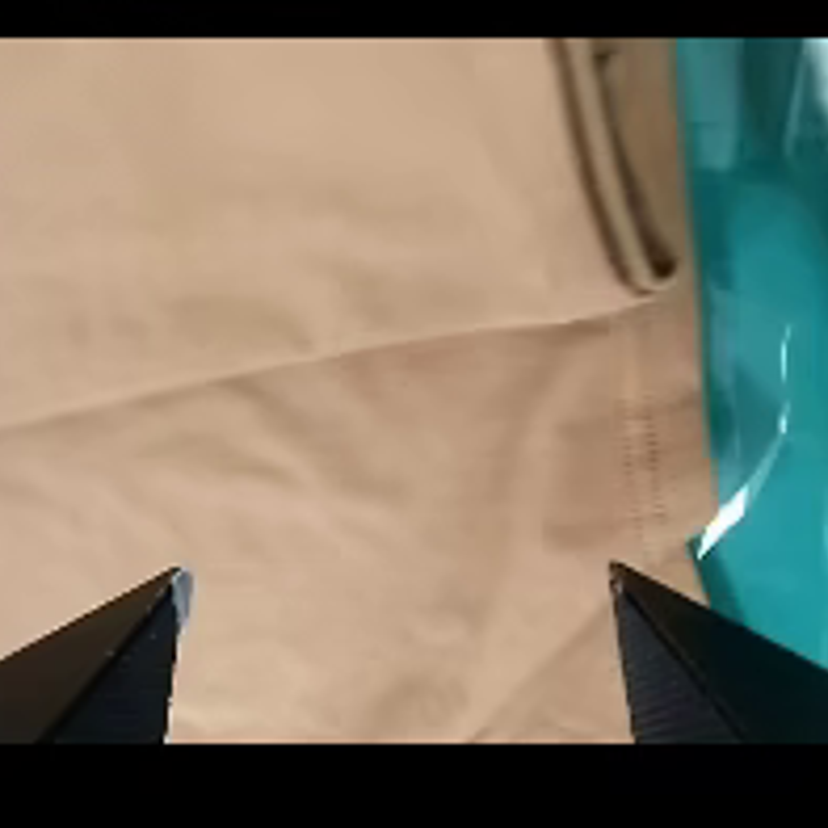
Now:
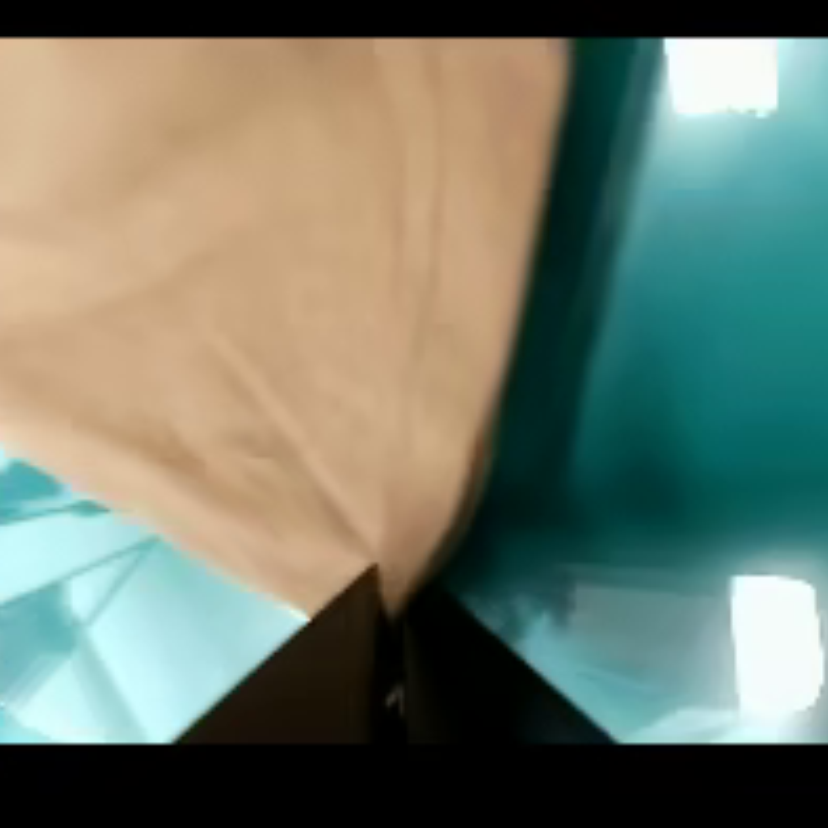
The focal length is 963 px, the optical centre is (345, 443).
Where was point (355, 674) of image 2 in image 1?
on the gripper
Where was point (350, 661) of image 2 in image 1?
on the gripper
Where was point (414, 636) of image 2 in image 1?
on the gripper
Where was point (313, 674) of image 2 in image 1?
on the gripper
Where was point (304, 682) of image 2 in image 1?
on the gripper
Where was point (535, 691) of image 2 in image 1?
on the gripper
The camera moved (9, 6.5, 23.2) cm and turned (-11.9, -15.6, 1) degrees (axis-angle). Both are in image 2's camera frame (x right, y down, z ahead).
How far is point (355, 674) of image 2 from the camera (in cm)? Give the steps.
In image 1: it moves with the camera, so can't triangulate
Depth ~ 12.0 cm
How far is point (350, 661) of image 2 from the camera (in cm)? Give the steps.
In image 1: it moves with the camera, so can't triangulate
Depth ~ 12.3 cm
